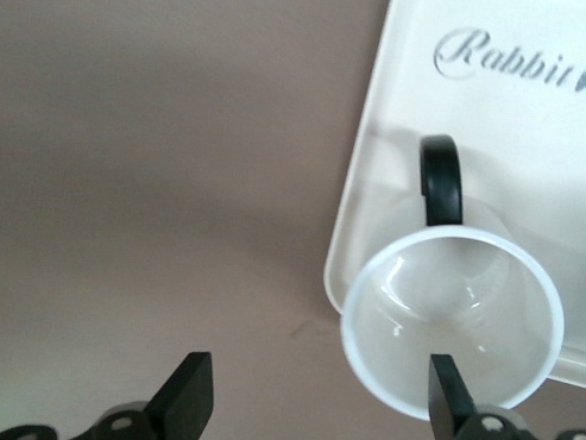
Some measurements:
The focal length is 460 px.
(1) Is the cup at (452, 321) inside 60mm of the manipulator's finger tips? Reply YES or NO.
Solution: NO
